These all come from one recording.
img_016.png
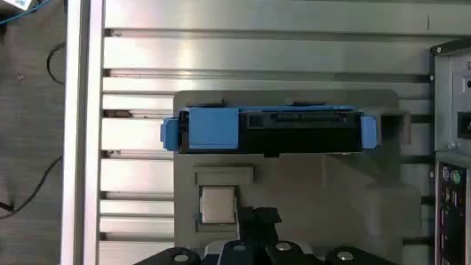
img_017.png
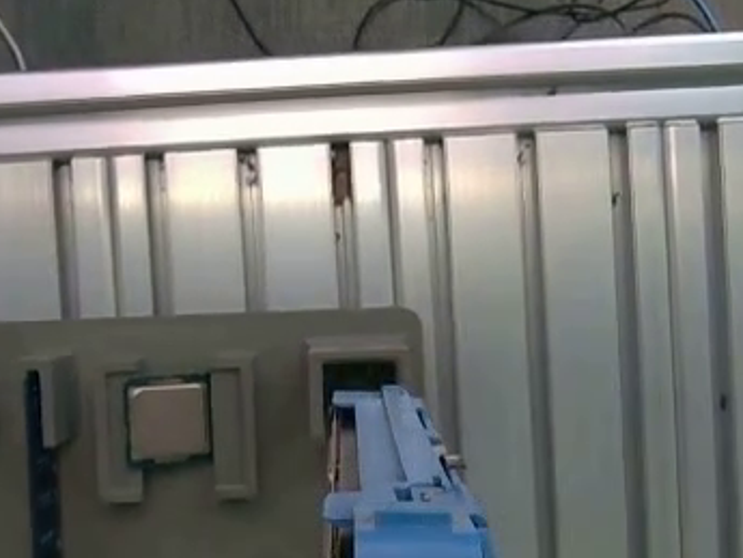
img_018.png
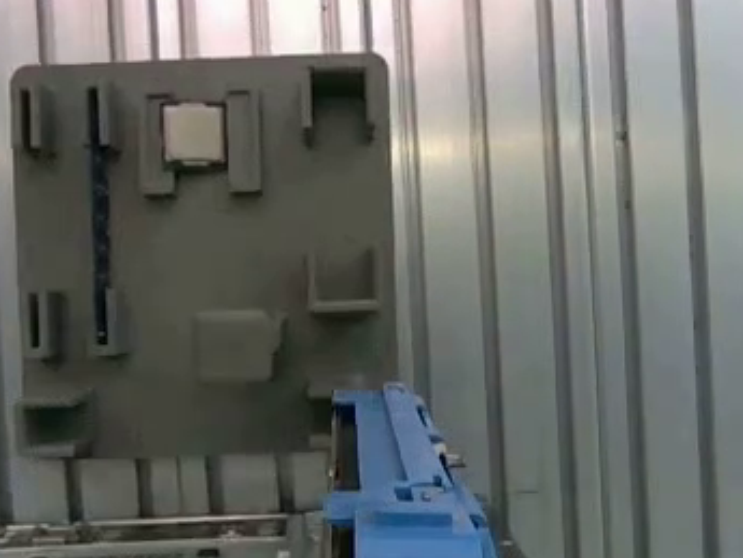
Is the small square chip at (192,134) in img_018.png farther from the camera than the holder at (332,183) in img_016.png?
yes
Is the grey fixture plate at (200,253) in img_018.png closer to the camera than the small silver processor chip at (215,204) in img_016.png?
no
